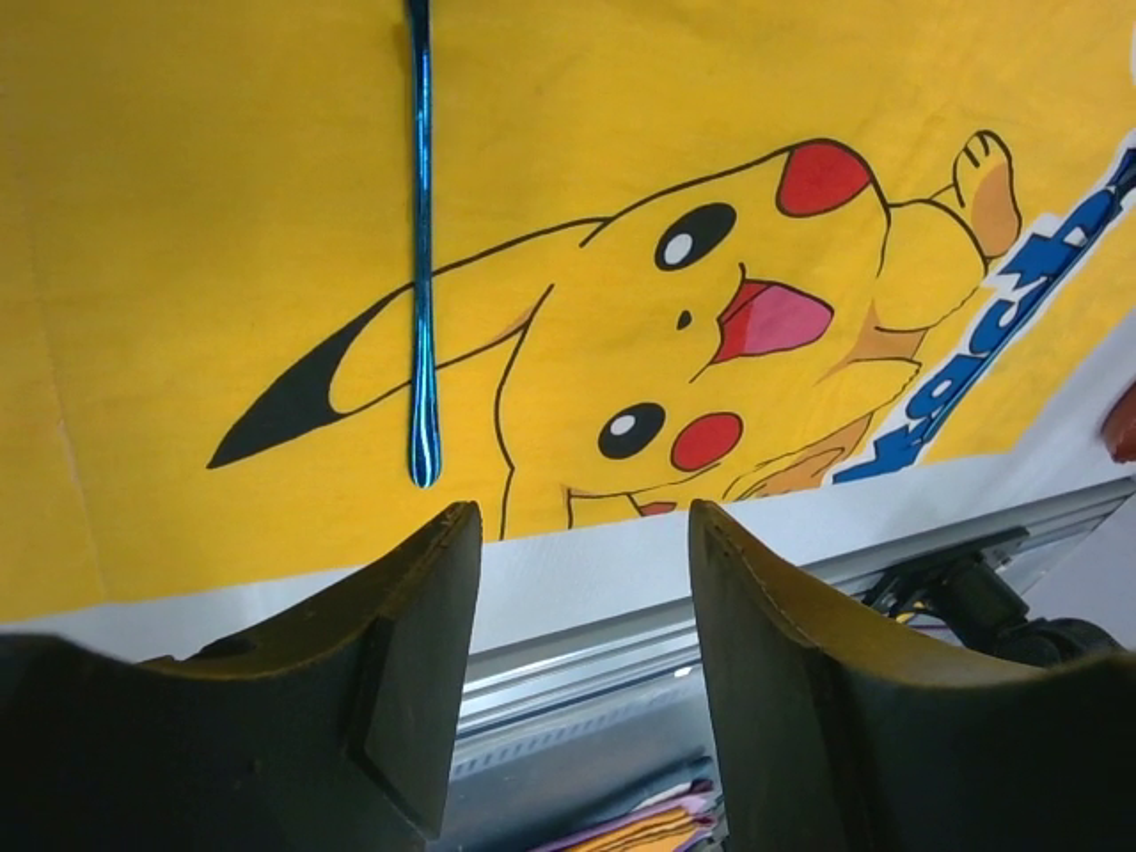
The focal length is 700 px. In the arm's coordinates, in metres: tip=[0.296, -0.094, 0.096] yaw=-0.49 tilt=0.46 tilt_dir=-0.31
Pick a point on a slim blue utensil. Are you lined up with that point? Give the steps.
Slim blue utensil: pixel (423, 382)
Where the gripper would land: (462, 317)
Offset right in the image ≈ -0.015 m
Offset up in the image ≈ -0.021 m
Image right, in the arm's axes = (cos(yaw), sin(yaw)) = (cos(-0.49), sin(-0.49)) = (0.882, -0.471)
Image up, in the arm's axes = (-sin(yaw), cos(yaw)) = (0.471, 0.882)
Move = offset right × image right + offset up × image up = -0.015 × (0.882, -0.471) + (-0.021) × (0.471, 0.882) = (-0.023, -0.011) m
Target = tip + move = (0.296, -0.094) + (-0.023, -0.011) = (0.273, -0.105) m
Distance to move = √((-0.023)² + (-0.011)²) = 0.025 m
Lined up (within 0.02 m)? 0.025 ≥ 0.02, so no
